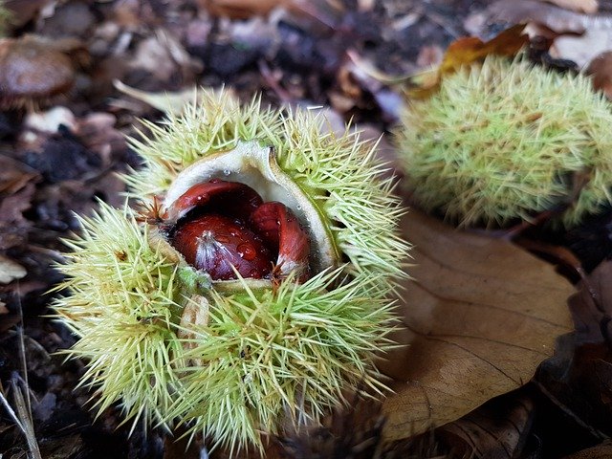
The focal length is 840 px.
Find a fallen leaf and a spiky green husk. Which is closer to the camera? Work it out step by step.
Fallen leaf: pixel (468, 325), depth ≈ 19.7 cm
Spiky green husk: pixel (247, 322), depth ≈ 15.9 cm
Comparison: 15.9 < 19.7
Closer to the camera: spiky green husk
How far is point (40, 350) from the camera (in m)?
0.193
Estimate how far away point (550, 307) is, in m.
0.194
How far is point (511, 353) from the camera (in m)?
0.183
